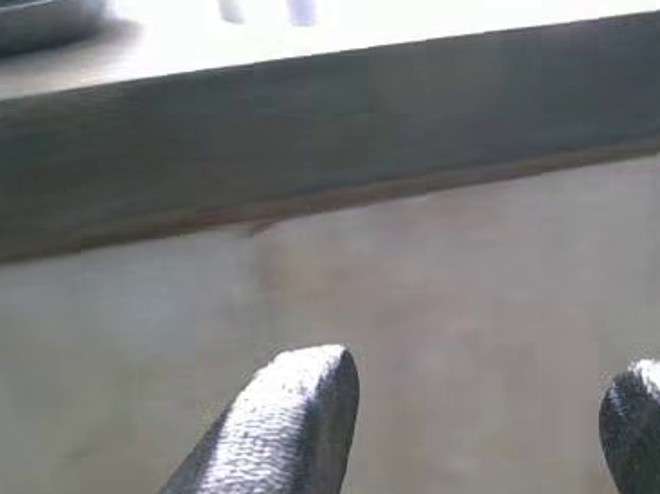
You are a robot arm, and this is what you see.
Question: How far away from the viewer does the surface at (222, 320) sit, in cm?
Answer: 47 centimeters.

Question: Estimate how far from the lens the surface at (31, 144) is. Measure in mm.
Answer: 396 millimeters.

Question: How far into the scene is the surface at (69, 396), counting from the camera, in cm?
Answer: 48 centimeters.

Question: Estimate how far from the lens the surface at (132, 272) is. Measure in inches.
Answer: 18 inches.

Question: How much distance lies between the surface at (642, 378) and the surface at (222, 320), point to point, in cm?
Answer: 40 centimeters.

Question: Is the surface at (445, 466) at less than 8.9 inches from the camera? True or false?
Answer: False.

